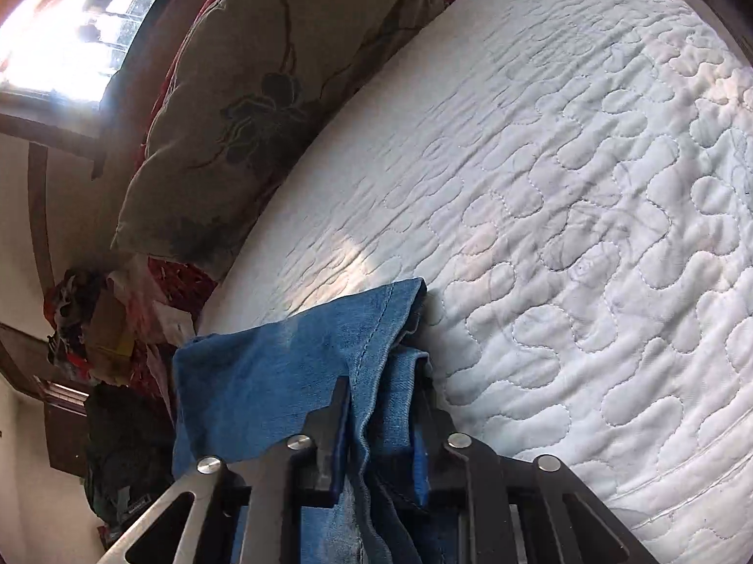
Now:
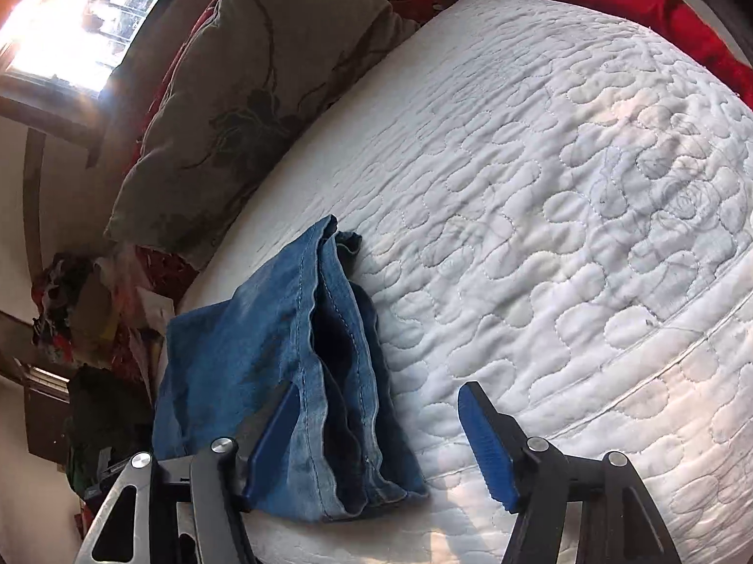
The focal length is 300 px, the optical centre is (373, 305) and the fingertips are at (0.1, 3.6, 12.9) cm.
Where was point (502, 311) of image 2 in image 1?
[670, 332]
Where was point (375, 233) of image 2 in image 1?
[461, 225]
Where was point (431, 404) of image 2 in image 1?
[577, 464]
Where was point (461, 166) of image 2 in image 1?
[572, 138]
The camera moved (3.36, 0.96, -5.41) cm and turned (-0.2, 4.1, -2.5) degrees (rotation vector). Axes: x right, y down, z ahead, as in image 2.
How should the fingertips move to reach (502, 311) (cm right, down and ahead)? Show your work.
Match in image 1: (670, 332)
Lens distortion: too large to triangulate
Depth by eye ≈ 11.9 cm
Right of the camera ≈ 5.5 cm
Down from the camera ≈ 0.3 cm
Offset = (right, down, depth) − fingertips = (5.5, 0.3, 11.9) − (0.1, 3.6, 12.9) = (5.4, -3.3, -1.0) cm
Between the fingers? no
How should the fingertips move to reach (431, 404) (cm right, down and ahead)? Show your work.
Match in image 1: (577, 464)
Lens distortion: too large to triangulate
Depth by eye ≈ 13.0 cm
Right of the camera ≈ 2.6 cm
Down from the camera ≈ 4.6 cm
Offset = (right, down, depth) − fingertips = (2.6, 4.6, 13.0) − (0.1, 3.6, 12.9) = (2.5, 1.0, 0.1) cm
Between the fingers? maybe
